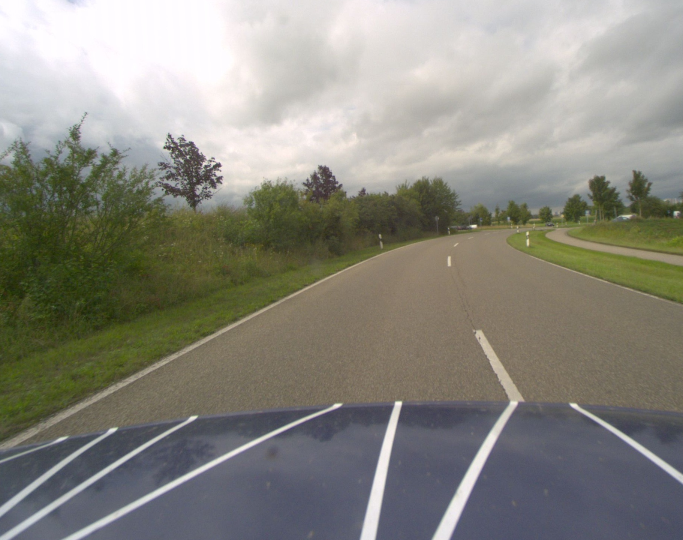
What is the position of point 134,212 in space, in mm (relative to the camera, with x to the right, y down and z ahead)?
(-4357, -1300, 8174)

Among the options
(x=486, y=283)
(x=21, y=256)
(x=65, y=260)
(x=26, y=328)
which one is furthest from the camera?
(x=486, y=283)

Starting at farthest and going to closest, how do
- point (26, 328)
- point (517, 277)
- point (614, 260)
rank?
point (614, 260), point (517, 277), point (26, 328)

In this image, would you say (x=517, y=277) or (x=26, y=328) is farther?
(x=517, y=277)

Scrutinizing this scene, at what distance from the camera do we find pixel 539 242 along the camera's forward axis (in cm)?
2565

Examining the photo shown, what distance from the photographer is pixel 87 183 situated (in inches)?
312

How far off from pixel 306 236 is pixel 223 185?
6476 millimetres

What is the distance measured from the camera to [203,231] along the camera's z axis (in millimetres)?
14099

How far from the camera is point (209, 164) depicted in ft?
65.6

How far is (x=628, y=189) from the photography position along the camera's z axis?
42293mm

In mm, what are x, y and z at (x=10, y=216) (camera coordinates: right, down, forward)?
(-5194, -920, 6424)

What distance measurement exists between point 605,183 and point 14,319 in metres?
54.1

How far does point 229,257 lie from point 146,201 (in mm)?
4392

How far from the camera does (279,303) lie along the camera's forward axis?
8.16m

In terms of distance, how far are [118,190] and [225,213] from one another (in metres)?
8.35

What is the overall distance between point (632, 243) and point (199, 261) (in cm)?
2424

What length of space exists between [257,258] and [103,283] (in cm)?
590

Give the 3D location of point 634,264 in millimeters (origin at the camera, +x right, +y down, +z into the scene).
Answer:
(11113, -148, 11284)

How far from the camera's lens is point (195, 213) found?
16537 mm

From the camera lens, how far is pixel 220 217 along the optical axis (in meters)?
16.7

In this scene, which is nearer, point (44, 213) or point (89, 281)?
point (44, 213)

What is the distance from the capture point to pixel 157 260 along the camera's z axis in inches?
406

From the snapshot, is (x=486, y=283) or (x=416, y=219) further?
(x=416, y=219)
